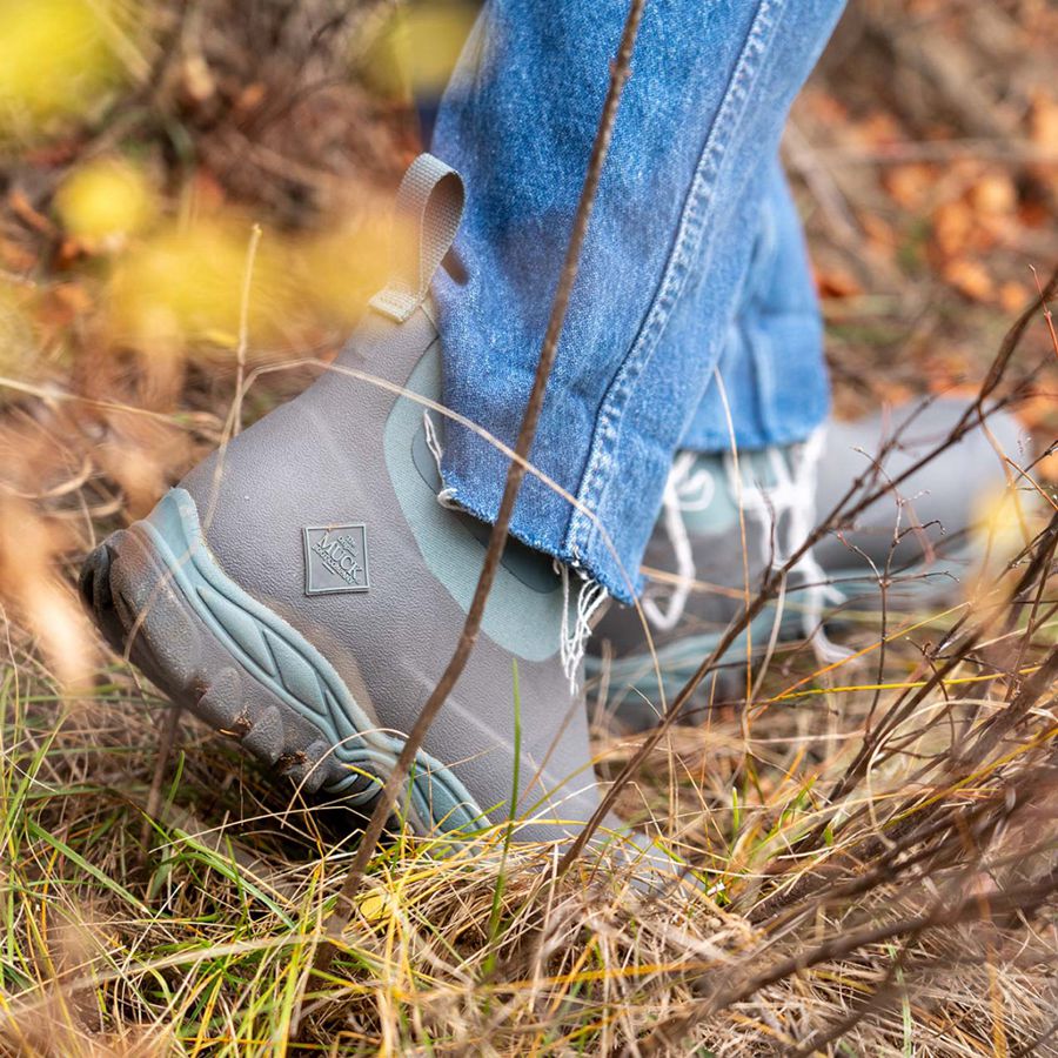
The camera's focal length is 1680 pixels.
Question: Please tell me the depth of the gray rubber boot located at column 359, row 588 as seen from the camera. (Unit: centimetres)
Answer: 67.5 centimetres, roughly.

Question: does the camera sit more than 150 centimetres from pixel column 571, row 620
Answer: No.

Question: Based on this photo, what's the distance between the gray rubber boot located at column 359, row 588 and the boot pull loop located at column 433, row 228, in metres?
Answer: They're about 0.150 metres apart.

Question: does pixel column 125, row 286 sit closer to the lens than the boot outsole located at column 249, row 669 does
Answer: No.

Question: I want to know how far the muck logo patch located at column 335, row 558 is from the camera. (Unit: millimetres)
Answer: I'd say 674 millimetres.

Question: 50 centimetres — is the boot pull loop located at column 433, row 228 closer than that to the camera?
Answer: No.

